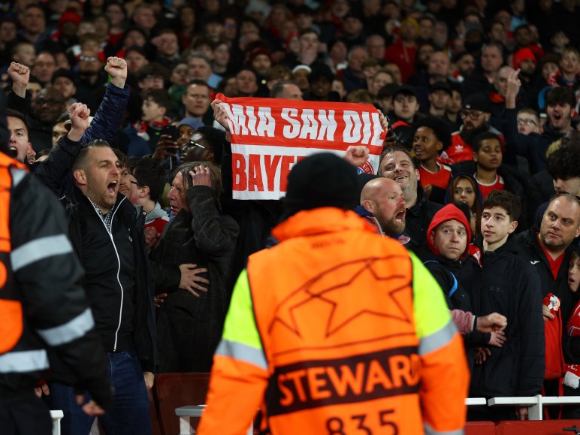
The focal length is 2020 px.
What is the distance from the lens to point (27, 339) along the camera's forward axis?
788 cm

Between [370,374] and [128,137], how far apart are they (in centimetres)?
1252

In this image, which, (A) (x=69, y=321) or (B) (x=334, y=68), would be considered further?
(B) (x=334, y=68)

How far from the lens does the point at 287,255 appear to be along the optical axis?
7.64 metres

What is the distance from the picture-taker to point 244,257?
13561 mm

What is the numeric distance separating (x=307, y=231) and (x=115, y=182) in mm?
4388

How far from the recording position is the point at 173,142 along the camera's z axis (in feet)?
56.8

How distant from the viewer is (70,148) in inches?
446

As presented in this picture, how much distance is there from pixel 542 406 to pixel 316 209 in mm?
5170

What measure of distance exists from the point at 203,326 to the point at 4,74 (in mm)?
9333

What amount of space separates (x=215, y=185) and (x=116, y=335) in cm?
253

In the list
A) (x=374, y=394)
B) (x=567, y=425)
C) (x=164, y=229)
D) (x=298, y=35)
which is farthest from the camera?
(x=298, y=35)

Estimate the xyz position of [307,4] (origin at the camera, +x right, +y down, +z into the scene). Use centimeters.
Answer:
(31, -375, 3544)

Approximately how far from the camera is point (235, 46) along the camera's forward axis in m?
30.0

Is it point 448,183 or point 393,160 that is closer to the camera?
point 393,160

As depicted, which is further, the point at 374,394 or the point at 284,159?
the point at 284,159

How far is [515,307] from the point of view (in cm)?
1320

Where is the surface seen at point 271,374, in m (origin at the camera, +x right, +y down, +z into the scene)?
(-0.07, 0.60, 7.64)

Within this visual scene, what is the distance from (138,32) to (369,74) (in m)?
3.48

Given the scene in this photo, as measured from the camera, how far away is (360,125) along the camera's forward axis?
1492 centimetres

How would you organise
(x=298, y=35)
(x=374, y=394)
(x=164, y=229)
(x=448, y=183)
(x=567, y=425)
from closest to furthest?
(x=374, y=394) → (x=567, y=425) → (x=164, y=229) → (x=448, y=183) → (x=298, y=35)

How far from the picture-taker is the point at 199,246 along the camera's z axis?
13.4m

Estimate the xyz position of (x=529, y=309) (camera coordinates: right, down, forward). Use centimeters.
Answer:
(155, 59, 1308)
